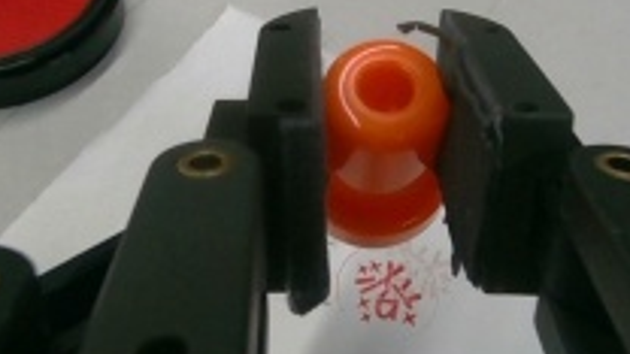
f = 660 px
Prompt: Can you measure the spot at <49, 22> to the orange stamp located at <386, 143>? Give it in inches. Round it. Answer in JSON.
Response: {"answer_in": 5}

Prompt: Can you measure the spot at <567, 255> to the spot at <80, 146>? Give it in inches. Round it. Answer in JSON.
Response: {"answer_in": 5}

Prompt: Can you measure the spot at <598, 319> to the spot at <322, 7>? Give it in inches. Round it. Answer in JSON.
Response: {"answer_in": 6}

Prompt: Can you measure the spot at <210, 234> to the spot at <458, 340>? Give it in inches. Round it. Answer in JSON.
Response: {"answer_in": 4}

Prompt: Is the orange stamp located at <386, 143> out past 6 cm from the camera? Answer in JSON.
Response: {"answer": true}

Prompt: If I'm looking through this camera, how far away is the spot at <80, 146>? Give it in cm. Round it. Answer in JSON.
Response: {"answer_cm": 17}

